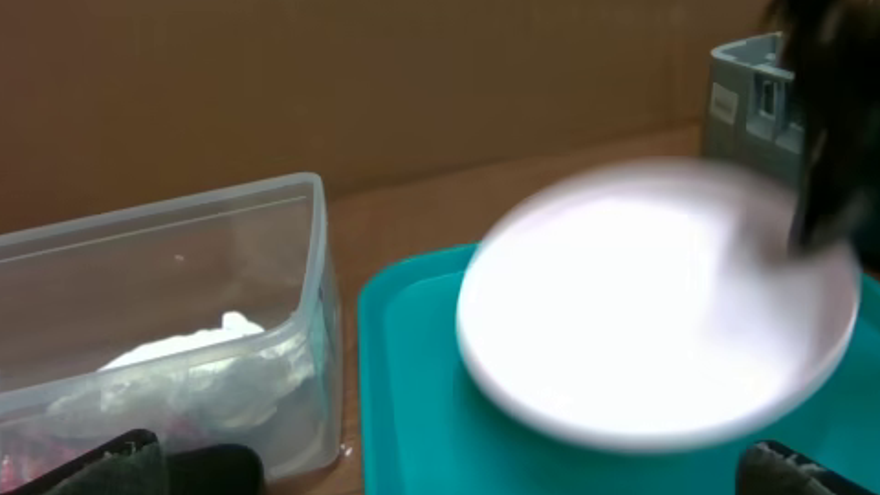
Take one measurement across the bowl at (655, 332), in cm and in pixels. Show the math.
True size ≈ 19.3 cm
Edges: (457, 306), (857, 306)
Apparent size = 857 - 457 = 400 px
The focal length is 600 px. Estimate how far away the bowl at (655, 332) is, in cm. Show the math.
Depth = focal length · true size / apparent size = 600 · 19.3 / 400 = 28.9 cm
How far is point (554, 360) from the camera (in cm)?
31.3
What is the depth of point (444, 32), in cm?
55.1
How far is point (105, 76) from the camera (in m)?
0.540
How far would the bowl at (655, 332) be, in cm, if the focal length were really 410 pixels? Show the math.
Depth = focal length · true size / apparent size = 410 · 19.3 / 400 = 19.8 cm
